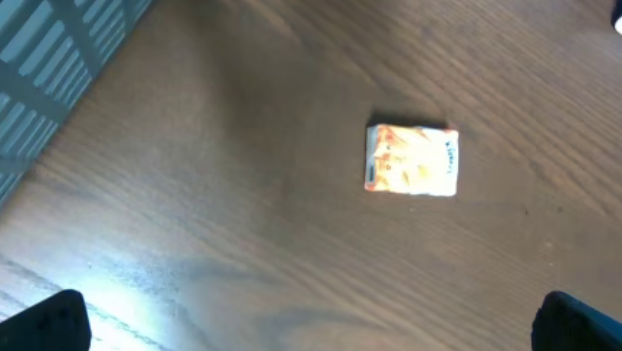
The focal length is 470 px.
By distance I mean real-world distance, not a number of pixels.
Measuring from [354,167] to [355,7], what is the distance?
139mm

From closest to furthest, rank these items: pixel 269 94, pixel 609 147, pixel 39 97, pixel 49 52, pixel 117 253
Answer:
pixel 49 52
pixel 39 97
pixel 117 253
pixel 269 94
pixel 609 147

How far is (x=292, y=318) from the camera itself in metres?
0.375

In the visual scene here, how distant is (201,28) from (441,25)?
21.4 centimetres

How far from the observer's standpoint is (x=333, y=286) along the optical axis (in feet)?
1.262

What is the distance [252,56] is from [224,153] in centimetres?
8.2

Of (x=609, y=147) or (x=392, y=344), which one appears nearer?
(x=392, y=344)

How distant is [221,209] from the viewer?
14.36 inches

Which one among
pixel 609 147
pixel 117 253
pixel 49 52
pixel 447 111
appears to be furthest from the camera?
pixel 609 147

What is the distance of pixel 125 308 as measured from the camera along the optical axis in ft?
1.131

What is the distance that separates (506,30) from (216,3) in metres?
0.271

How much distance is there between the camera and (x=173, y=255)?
0.355 meters

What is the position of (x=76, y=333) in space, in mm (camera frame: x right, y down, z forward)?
(-48, 32, 96)

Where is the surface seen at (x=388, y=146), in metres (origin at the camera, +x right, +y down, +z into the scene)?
(0.061, -0.024, 0.370)

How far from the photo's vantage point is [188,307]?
356 mm

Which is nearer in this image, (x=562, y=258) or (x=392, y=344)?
(x=392, y=344)

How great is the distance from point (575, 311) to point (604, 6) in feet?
1.645

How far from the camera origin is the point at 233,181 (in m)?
0.368

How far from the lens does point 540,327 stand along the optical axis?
0.095 meters

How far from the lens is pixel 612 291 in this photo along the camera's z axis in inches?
17.83

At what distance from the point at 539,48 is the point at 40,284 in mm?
472

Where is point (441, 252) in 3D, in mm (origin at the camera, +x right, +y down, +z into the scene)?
(113, 67, 410)

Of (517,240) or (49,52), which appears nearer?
(49,52)
